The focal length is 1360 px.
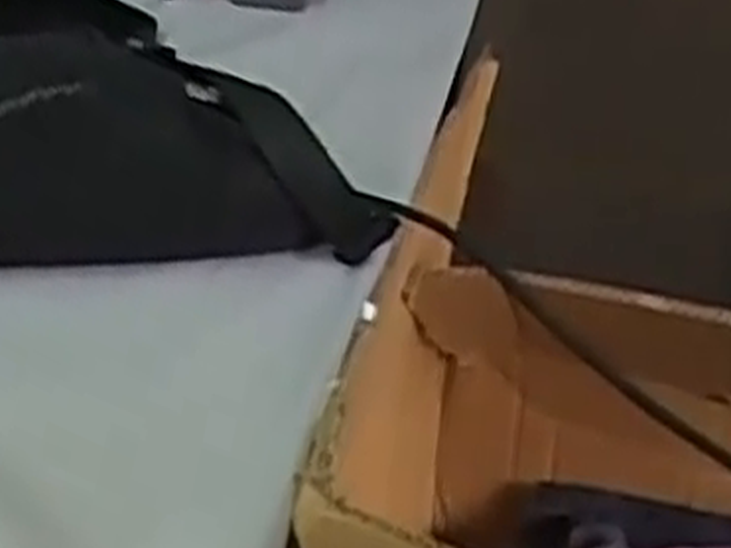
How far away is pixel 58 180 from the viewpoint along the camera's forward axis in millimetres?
579

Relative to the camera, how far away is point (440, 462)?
106.5cm

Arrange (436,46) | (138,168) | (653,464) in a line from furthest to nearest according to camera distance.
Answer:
(653,464) > (436,46) > (138,168)

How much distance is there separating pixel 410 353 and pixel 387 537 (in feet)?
1.700

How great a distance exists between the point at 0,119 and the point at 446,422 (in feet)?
1.750

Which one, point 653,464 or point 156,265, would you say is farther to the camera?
point 653,464

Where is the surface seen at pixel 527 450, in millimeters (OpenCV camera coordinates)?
(122, 134, 1050)

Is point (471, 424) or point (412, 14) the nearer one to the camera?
point (412, 14)

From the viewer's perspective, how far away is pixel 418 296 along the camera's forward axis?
82.2 centimetres

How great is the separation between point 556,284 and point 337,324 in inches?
9.03

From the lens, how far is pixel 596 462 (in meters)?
0.989

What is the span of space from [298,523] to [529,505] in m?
0.563

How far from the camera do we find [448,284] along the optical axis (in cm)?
81.4

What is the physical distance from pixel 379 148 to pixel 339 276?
29.6 centimetres

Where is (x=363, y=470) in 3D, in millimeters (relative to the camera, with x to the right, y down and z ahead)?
(-2, 153, 1064)

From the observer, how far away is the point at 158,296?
588mm

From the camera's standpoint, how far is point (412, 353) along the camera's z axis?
972mm

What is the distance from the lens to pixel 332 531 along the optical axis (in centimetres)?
46.4

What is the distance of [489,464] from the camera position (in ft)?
3.512

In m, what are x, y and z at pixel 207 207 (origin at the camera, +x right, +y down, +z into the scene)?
(-0.068, -0.029, 0.584)

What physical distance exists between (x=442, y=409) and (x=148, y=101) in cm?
50.1

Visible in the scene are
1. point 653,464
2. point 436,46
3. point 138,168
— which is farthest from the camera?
point 653,464

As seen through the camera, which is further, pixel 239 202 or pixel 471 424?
pixel 471 424
